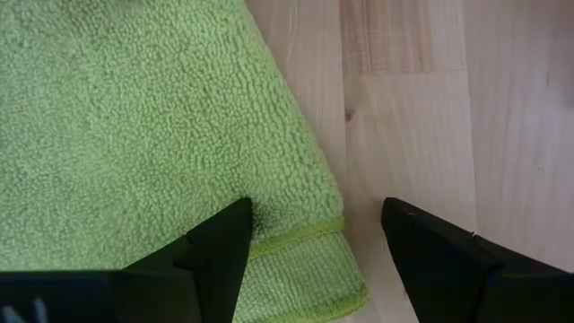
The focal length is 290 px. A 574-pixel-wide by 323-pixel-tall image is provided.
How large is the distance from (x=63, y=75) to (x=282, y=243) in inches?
4.35

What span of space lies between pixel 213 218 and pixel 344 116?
0.194 ft

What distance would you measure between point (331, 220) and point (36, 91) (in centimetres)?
12.9

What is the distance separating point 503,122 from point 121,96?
0.143 metres

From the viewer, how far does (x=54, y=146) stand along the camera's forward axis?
0.116 meters

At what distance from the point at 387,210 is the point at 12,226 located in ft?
0.486

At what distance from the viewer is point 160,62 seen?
0.368ft

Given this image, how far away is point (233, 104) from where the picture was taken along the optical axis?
0.355 feet

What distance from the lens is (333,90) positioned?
0.357 ft

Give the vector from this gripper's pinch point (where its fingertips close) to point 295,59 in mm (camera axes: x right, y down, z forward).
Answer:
(-8, -59, 1)

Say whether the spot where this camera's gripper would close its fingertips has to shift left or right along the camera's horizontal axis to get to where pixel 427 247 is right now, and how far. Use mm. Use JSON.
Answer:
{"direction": "right", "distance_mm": 26}

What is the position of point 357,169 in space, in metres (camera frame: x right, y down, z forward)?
(0.025, 0.002, 0.107)

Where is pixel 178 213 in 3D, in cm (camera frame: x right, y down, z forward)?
(-4.3, 1.9, 11.1)

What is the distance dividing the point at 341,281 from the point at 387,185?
0.038 m

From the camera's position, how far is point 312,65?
0.110m

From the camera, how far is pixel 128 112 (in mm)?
113

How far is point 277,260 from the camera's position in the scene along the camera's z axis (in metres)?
0.106

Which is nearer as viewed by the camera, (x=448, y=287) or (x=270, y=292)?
(x=448, y=287)

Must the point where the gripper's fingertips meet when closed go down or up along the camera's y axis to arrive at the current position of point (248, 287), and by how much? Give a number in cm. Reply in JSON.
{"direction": "down", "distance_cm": 2.6}

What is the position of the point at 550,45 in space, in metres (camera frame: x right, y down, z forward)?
(0.092, -0.042, 0.102)

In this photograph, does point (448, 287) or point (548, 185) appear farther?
point (548, 185)

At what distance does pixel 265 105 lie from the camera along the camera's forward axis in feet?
0.349

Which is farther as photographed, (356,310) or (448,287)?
(356,310)

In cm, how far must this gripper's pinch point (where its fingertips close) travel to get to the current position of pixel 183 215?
5.1

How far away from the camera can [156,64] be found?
0.112 meters
